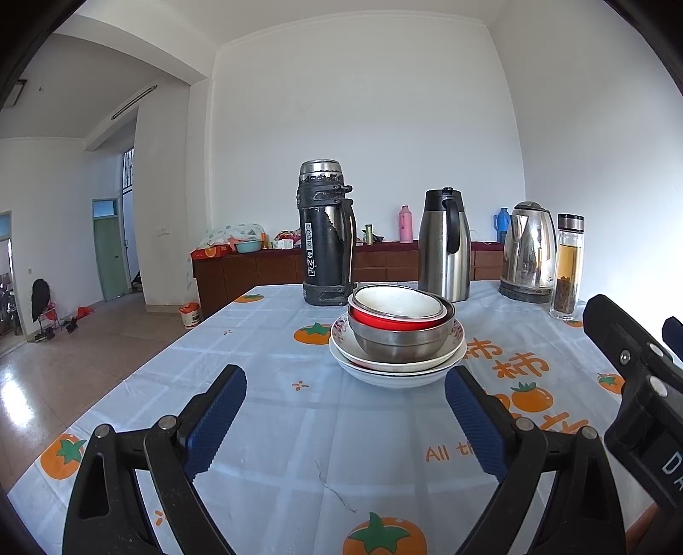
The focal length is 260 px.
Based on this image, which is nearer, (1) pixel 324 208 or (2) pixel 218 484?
(2) pixel 218 484

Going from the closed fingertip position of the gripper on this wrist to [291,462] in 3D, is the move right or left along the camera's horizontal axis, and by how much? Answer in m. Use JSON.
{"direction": "left", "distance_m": 0.044}

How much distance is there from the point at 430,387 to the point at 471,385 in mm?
205

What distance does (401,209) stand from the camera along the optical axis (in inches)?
96.05

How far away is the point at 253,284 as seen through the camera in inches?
94.90

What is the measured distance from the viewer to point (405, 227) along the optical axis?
2351mm

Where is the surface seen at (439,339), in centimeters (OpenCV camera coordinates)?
(10.0, 4.7, 26.2)

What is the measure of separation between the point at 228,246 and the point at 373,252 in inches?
56.86

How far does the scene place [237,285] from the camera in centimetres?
243.2

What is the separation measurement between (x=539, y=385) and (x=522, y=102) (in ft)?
10.052

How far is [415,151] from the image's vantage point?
89.45 inches

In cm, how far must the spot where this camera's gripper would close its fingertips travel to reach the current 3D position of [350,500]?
11.5

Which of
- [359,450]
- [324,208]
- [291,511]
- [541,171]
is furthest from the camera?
[541,171]

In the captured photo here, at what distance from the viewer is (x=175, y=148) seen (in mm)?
2508

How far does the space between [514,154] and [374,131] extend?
1.539 m

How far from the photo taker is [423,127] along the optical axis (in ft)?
7.157

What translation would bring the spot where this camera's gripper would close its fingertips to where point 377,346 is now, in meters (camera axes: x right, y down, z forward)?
(0.035, 0.019, 0.136)

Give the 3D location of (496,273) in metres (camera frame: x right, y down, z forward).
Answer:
(1.386, -0.189, 2.110)

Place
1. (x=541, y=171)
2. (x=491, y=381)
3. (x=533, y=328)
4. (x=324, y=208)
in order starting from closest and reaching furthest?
(x=491, y=381) → (x=533, y=328) → (x=324, y=208) → (x=541, y=171)

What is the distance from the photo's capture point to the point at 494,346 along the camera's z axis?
347 mm

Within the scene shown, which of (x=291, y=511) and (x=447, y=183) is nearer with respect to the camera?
(x=291, y=511)

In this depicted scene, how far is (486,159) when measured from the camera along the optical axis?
2169 millimetres

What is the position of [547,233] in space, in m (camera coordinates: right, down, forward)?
(0.498, -0.149, 0.491)

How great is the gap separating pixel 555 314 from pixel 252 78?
11.609ft

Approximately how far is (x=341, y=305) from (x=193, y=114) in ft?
11.437

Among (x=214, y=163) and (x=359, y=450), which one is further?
(x=214, y=163)

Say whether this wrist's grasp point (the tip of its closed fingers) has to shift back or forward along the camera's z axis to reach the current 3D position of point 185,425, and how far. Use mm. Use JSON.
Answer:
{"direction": "back", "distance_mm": 67}
